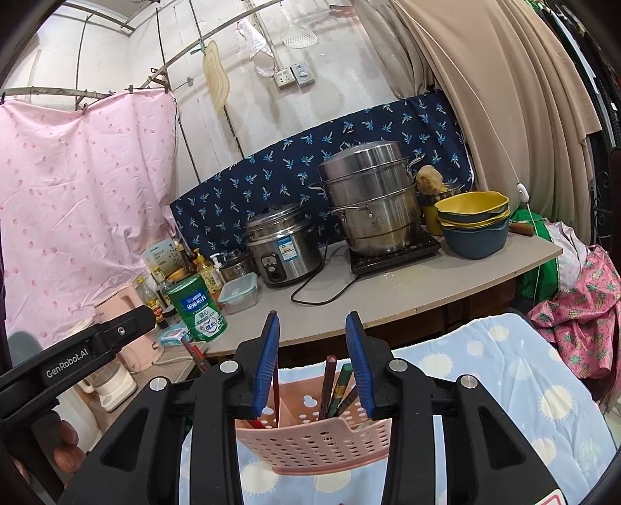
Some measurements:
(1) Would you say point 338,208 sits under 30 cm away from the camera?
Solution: Nope.
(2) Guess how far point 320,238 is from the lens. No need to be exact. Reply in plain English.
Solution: Point 320,238 sits about 113 cm away.
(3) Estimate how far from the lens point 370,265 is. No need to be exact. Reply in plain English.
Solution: It's about 69 cm away.
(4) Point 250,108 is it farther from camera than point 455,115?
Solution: Yep.
